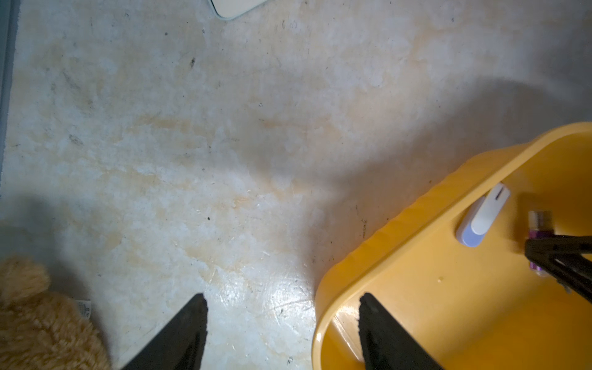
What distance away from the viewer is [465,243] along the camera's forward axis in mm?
180

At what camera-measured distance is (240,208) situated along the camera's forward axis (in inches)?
7.58

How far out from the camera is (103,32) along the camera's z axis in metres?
0.188

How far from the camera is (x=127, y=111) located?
0.624 feet

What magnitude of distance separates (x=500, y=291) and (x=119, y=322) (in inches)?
14.09

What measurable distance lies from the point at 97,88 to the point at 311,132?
0.200 meters

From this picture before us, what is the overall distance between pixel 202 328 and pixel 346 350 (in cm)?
16.1

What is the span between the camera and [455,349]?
19.2cm

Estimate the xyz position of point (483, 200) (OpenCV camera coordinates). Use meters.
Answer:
(0.168, 0.011, 0.178)

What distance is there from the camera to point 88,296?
197 mm

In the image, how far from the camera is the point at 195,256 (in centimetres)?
19.5

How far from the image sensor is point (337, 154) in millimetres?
190

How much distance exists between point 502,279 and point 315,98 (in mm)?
231

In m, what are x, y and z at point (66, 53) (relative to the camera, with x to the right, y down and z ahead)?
(-0.203, -0.114, 0.189)
